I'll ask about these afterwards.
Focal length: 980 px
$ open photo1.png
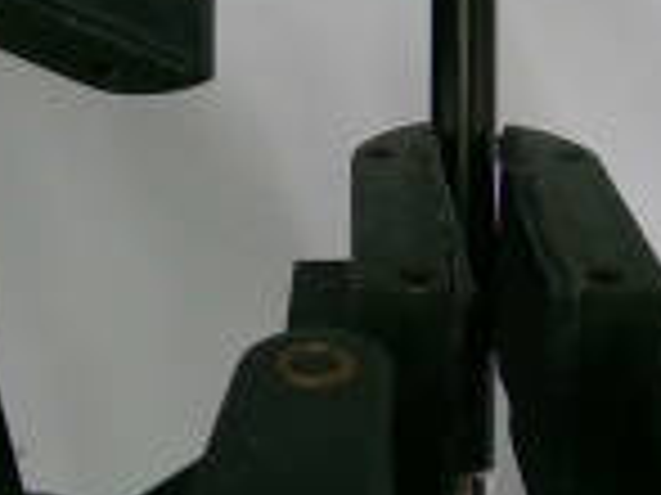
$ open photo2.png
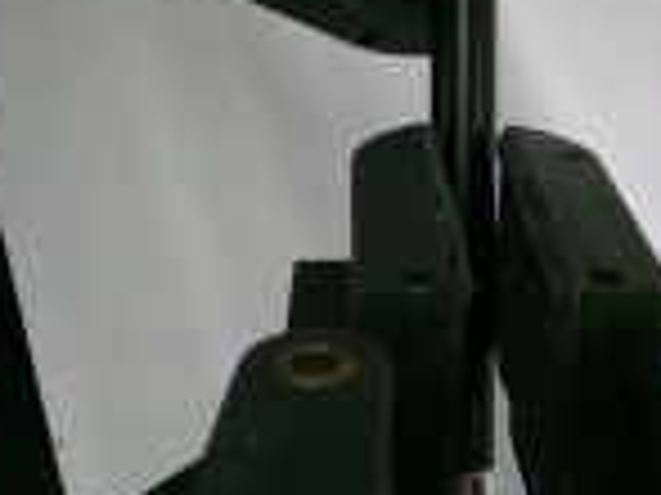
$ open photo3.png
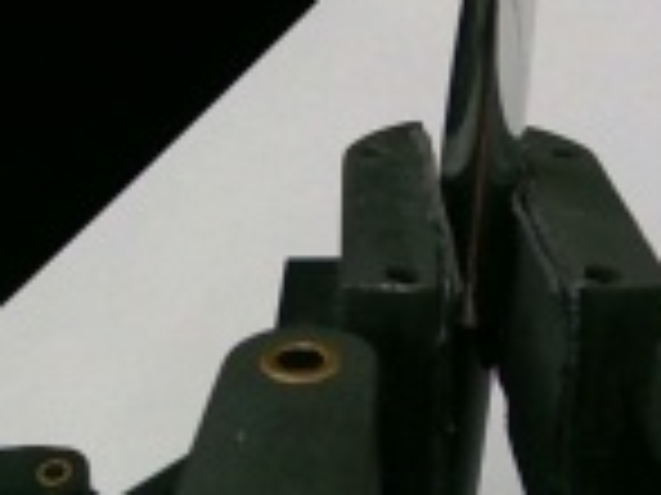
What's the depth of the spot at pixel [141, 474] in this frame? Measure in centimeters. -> Estimated at 34.0 centimeters.
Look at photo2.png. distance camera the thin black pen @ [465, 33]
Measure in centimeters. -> 8.8 centimeters or so.
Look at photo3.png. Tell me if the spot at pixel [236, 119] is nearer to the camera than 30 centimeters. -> no
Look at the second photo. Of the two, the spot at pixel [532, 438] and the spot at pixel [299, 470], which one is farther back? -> The spot at pixel [532, 438] is further.
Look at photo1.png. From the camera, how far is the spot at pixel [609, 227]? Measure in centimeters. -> Close to 8.2 centimeters.
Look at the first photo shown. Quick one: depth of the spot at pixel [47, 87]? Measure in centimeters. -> Approximately 22.5 centimeters.
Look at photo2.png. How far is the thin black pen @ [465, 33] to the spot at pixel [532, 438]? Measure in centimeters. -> Around 3.6 centimeters, point to point.
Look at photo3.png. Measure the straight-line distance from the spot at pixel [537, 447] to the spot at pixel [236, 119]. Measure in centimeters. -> ~43.2 centimeters
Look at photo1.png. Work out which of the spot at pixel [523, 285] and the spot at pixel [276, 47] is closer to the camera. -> The nearer one is the spot at pixel [523, 285].
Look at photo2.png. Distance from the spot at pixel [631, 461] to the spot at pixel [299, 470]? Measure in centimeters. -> approx 3.0 centimeters
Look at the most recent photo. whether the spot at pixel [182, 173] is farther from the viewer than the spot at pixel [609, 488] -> yes
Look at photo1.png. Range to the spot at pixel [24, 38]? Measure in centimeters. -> Looks like 9.9 centimeters.
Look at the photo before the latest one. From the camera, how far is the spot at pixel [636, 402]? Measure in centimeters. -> About 7.5 centimeters.
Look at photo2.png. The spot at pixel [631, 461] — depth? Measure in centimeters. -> Looks like 7.6 centimeters.
